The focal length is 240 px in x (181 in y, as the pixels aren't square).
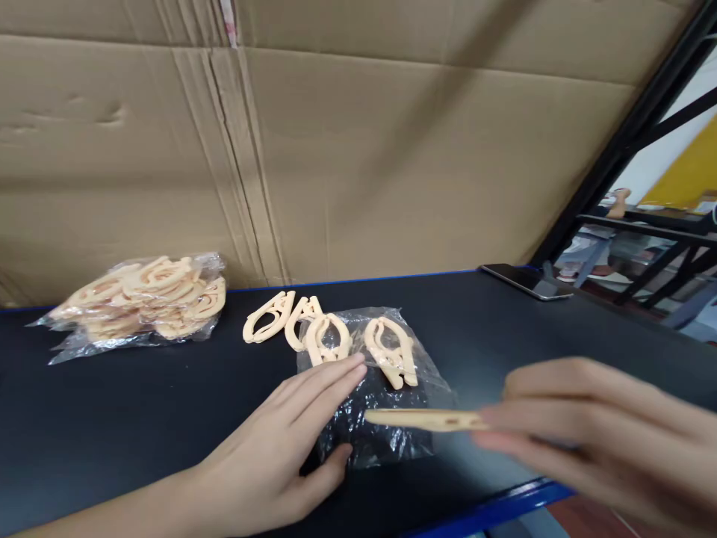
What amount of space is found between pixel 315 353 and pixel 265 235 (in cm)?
26.1

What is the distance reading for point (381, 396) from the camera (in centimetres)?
25.3

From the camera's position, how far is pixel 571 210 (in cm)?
52.4

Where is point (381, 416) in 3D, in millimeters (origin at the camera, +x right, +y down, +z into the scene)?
(16, 145, 177)

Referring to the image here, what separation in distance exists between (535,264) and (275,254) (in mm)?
628

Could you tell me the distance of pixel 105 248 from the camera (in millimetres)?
356

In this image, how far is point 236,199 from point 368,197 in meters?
0.210

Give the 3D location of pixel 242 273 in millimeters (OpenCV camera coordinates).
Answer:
(-221, 11, 438)

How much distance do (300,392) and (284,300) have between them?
22.8cm

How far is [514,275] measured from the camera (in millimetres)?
605

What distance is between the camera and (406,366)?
0.279 m

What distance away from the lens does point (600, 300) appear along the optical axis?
0.484m

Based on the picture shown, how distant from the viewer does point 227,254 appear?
0.411 metres

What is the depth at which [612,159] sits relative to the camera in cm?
44.4

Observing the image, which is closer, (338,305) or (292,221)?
(292,221)

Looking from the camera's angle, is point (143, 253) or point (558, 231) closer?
point (143, 253)

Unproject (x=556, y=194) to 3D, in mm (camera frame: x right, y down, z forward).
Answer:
(399, -201, 499)

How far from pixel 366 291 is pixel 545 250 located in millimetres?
459

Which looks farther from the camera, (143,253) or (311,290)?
(311,290)

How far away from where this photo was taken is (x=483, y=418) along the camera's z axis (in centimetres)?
11.8

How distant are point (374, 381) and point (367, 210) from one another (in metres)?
0.336
